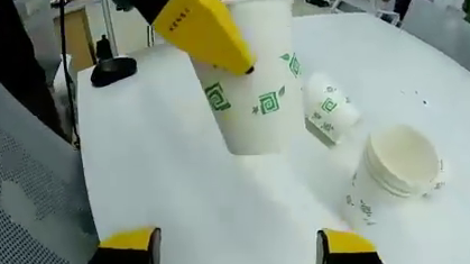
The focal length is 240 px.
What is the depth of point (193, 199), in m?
0.243
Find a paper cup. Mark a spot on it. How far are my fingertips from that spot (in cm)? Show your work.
Where the fingertips would meet: pixel (255, 212), depth ≈ 12.8 cm
Paper cup: pixel (256, 108), depth ≈ 11.7 cm
Ahead = object depth − fingertip depth = 11.7 − 12.8 = -1.1 cm
Right of the fingertips ≈ -0.1 cm
Down from the fingertips ≈ -5.9 cm
Distance = √(ahead² + right² + down²) = √((-1.1)² + (-0.1)² + (-5.9)²) = 6.0 cm
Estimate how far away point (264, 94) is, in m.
0.115
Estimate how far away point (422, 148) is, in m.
0.159
